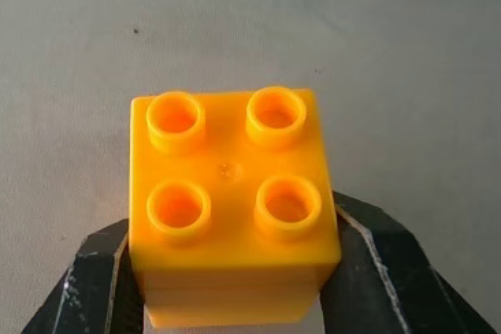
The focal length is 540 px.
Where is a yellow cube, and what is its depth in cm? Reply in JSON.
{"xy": [234, 238], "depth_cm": 8.4}
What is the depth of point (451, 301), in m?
0.065
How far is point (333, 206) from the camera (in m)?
0.086
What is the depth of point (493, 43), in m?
0.135
